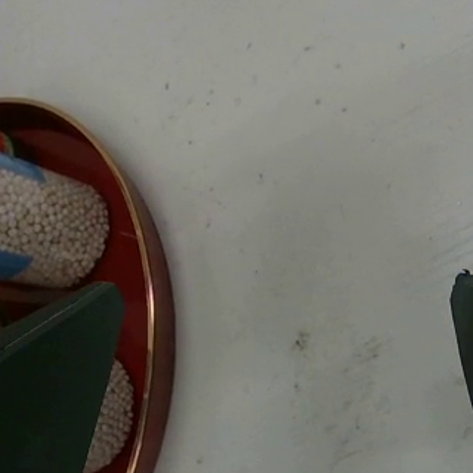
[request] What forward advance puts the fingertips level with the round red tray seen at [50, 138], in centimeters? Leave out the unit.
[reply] 17.5
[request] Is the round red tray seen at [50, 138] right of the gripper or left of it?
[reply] left
